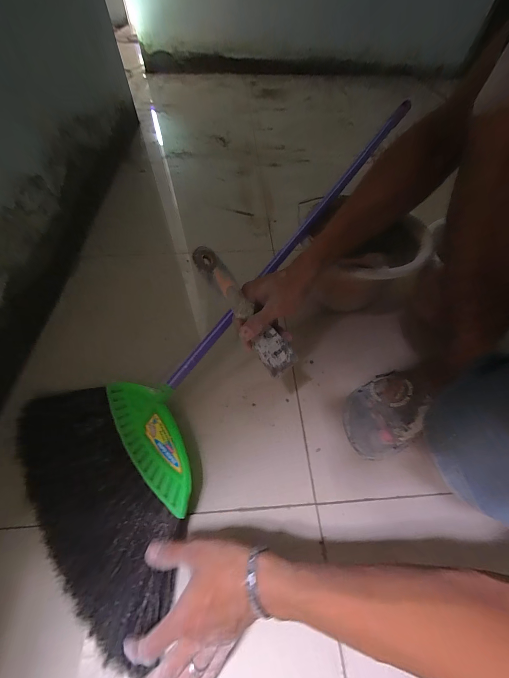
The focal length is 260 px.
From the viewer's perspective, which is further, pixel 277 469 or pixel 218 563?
pixel 277 469

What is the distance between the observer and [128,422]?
416 mm

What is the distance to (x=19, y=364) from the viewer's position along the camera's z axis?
0.498 metres

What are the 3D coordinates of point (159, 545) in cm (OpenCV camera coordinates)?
(-10.9, 23.9, 30.3)

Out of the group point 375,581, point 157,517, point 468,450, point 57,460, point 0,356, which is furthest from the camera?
point 0,356

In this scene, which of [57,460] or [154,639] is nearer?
[154,639]

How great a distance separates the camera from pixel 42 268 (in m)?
0.564

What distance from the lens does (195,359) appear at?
0.434m

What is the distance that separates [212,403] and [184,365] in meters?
0.094

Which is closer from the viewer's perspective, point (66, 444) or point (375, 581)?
point (375, 581)

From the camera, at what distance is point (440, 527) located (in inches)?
14.51

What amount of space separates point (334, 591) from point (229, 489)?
0.656 feet

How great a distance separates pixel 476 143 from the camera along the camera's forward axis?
33.6 centimetres

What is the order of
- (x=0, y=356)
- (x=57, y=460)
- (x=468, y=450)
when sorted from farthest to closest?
(x=0, y=356) → (x=57, y=460) → (x=468, y=450)

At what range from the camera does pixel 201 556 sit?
282 mm

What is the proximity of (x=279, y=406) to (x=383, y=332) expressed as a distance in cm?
29.0

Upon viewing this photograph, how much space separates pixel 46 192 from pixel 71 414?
523 millimetres

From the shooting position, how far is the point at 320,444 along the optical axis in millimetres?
437

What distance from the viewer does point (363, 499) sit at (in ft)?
1.288

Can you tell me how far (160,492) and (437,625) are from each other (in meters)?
0.320

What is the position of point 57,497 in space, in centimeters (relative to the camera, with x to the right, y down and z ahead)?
(-27.9, 22.5, 37.0)

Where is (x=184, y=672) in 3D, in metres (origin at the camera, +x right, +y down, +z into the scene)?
(-0.071, 0.336, 0.263)
